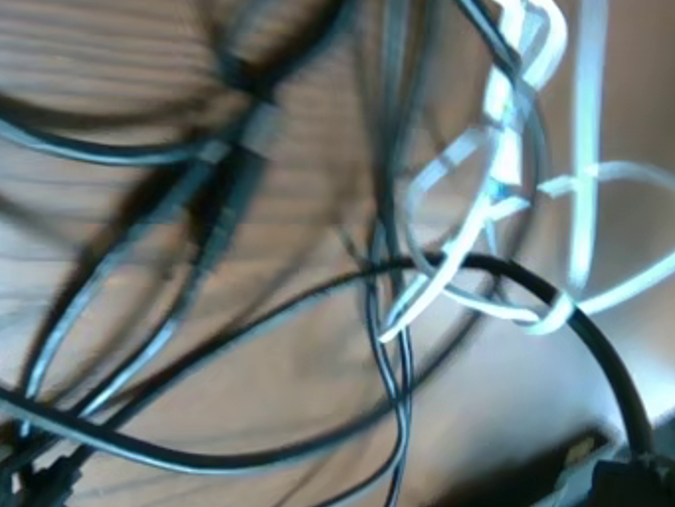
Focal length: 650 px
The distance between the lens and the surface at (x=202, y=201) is 17cm.
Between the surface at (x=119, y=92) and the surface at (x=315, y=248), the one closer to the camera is the surface at (x=119, y=92).
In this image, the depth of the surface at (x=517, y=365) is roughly 37cm.
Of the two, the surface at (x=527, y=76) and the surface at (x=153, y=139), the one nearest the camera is the surface at (x=153, y=139).
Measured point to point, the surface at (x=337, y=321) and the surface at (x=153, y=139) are 11cm apart.
